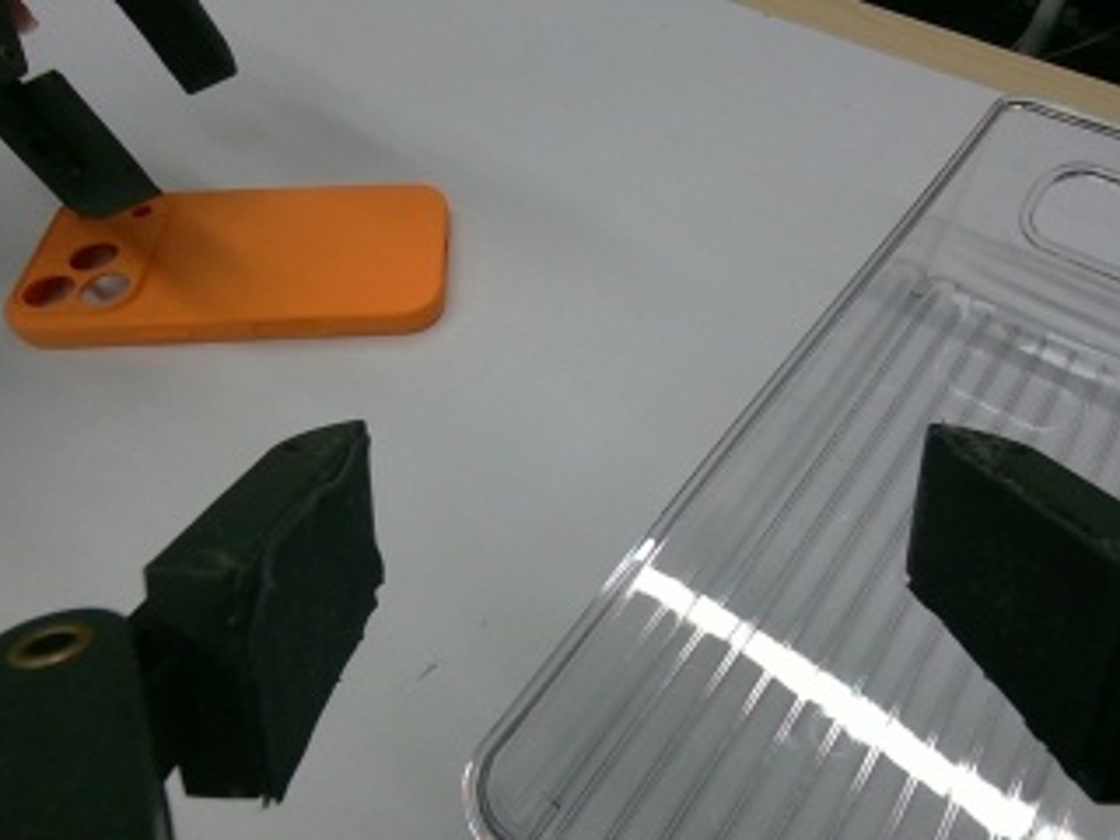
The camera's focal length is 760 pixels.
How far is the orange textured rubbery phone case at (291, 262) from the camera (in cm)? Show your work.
True span ≈ 14.8 cm
Endpoints: (24, 273), (444, 257)
Span in pixels = √((444 - 24)² + (273 - 257)²) = 420 px
Distance from the camera = focal length · true span / span in pixels = 760 · 14.8 / 420 = 26.8 cm
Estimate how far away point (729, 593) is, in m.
0.211
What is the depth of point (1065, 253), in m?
0.299
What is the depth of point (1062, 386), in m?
0.256
